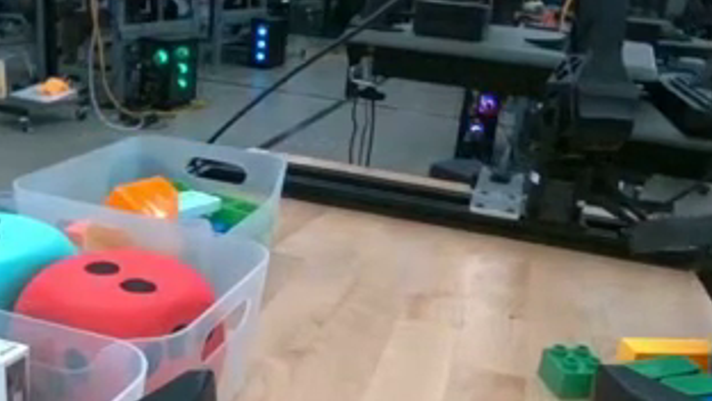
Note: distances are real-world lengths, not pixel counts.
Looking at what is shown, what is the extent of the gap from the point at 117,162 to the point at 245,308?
0.241 meters

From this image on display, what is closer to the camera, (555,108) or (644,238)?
(644,238)

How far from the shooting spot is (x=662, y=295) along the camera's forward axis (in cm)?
67.2

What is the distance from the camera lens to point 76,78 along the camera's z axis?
377.1 cm

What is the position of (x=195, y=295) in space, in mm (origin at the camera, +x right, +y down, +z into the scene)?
(-83, 49, 378)

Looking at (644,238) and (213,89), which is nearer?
(644,238)

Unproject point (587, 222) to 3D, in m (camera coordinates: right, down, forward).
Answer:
(0.243, 0.024, 0.786)

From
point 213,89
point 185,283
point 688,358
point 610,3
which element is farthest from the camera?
point 213,89

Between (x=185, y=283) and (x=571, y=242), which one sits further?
(x=571, y=242)

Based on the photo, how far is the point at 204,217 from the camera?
1.763 feet

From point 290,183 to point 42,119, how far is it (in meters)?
3.190

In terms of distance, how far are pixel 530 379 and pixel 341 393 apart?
0.443 feet

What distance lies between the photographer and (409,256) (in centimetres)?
69.1

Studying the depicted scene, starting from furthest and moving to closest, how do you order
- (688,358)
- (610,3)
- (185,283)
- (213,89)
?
(213,89) > (610,3) > (688,358) > (185,283)

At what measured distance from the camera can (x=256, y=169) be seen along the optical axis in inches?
23.82

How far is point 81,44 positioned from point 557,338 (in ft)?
11.912

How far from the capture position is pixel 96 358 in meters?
0.324

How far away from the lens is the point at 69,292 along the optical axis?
0.351 m

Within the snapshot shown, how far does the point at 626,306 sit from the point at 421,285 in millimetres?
179

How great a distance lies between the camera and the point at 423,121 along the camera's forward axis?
3359 millimetres

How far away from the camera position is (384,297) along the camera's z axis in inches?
23.43

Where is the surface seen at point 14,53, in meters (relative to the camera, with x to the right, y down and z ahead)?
(-1.776, -0.763, 3.844)
